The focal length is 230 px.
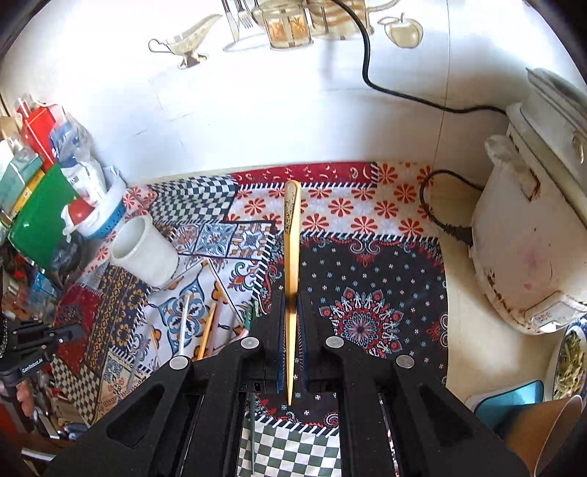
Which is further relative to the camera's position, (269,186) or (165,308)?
(269,186)

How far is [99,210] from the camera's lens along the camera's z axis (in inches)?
15.04

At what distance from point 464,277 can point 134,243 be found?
20.08 inches

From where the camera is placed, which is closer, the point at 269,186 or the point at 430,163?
the point at 430,163

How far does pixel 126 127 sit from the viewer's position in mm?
343

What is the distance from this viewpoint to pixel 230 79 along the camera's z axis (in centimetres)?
25.2

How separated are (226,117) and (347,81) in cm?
19.2

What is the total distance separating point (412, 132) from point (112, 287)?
0.609 metres

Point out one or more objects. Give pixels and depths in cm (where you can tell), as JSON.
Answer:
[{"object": "paper cup", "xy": [543, 433]}, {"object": "yellow wooden chopstick", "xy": [292, 235]}, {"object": "black cable", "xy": [422, 197]}, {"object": "thin grey stick", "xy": [253, 433], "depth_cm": 19.1}, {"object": "worn white rice cooker", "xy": [532, 239]}]

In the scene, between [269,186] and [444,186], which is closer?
[444,186]

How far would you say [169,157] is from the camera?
1.331ft

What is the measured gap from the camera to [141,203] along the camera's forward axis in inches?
19.49

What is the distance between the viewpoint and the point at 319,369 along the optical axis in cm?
6.5

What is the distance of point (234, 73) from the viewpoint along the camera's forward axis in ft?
0.800

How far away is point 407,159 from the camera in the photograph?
0.982 feet

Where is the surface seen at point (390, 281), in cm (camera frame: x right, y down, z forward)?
(13.3, 5.0, 26.6)

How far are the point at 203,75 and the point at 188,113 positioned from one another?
0.080 meters

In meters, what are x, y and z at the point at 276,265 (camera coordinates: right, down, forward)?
(-0.015, 0.032, 0.316)
